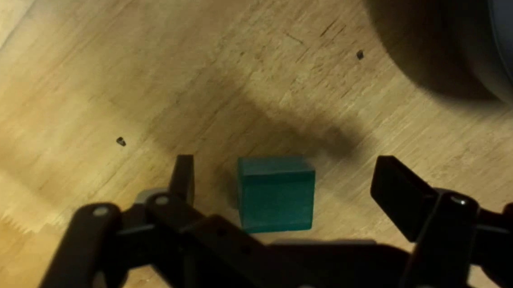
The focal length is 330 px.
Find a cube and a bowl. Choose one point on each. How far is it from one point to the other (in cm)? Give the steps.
Cube: at (277, 200), depth: about 17.4 cm
Bowl: at (478, 52), depth: about 14.6 cm
Difference in the image plane: about 10.9 cm
Depth difference = 17.4 - 14.6 = 2.8 cm
Total distance = sqrt(difference in the image plane^2 + depth difference^2) = sqrt(10.9^2 + 2.8^2) = 11.3 cm
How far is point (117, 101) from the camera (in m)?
0.19
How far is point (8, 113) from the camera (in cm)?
18.7
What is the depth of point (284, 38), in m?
0.18
